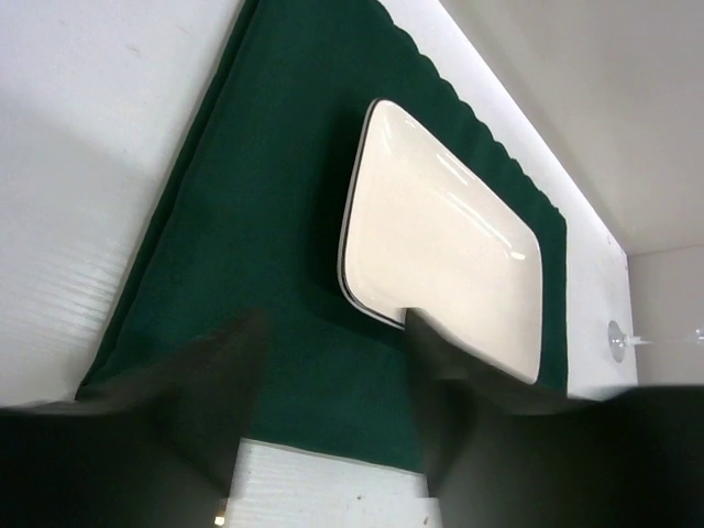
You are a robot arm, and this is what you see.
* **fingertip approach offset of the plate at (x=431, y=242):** 5.7 inches
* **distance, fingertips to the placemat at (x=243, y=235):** 3.9 inches
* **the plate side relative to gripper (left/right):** right
